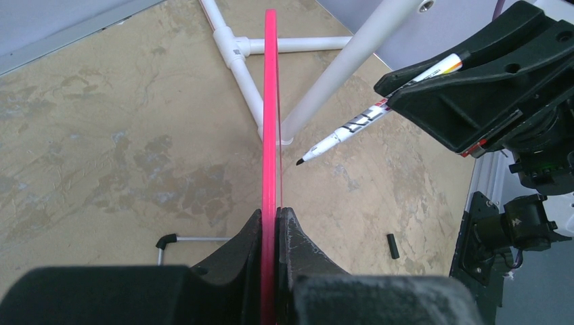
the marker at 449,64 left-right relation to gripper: right
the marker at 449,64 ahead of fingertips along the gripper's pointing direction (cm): 9
